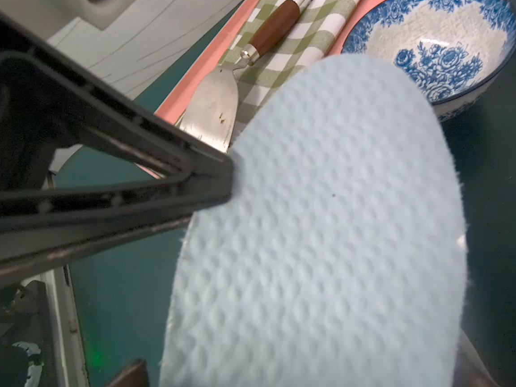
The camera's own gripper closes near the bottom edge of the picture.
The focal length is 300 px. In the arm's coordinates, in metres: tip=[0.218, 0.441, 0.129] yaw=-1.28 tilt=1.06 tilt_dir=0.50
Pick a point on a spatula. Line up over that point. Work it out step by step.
Spatula: at (213, 114)
Going straight down, the gripper lands at: (289, 379)
Error right in the image ≈ -0.125 m
Error up in the image ≈ 0.255 m
Image right, in the arm's axes = (cos(yaw), sin(yaw)) = (cos(-1.28), sin(-1.28)) = (0.287, -0.958)
Image up, in the arm's axes = (-sin(yaw), cos(yaw)) = (0.958, 0.287)
Move = error right × image right + error up × image up = -0.125 × (0.287, -0.958) + 0.255 × (0.958, 0.287) = (0.208, 0.193) m
New position = tip + move = (0.218, 0.441) + (0.208, 0.193) = (0.426, 0.634) m
Length of the move = √(0.208² + 0.193²) = 0.284 m
Lined up to begin with (within 0.02 m)? 0.284 ≥ 0.02, so no
